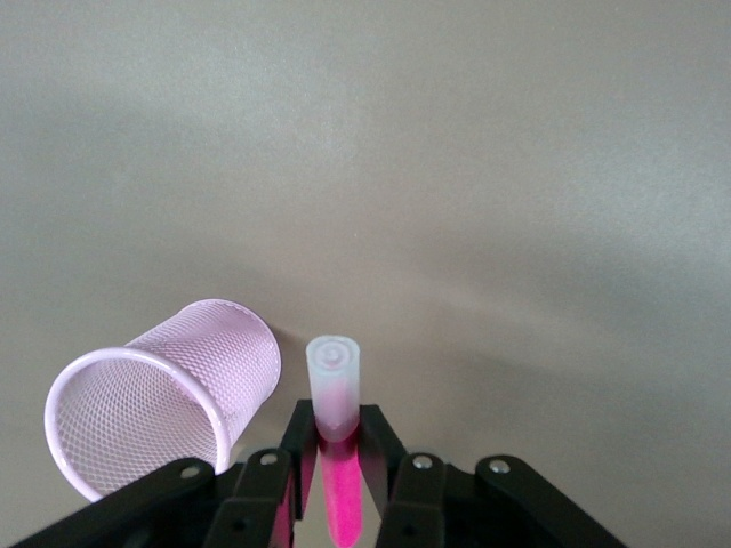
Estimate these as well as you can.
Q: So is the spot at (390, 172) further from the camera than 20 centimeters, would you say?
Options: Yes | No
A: Yes
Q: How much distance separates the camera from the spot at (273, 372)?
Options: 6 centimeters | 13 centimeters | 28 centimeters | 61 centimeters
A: 28 centimeters
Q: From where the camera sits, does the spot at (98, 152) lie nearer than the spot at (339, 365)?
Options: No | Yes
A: No
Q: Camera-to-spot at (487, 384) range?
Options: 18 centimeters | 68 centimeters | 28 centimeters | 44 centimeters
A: 28 centimeters
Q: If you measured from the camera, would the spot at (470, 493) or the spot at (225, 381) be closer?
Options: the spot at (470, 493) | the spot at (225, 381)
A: the spot at (470, 493)
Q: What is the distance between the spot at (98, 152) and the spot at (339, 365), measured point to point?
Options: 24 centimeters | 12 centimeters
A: 24 centimeters
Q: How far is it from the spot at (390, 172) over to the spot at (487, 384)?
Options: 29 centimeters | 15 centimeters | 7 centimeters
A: 15 centimeters
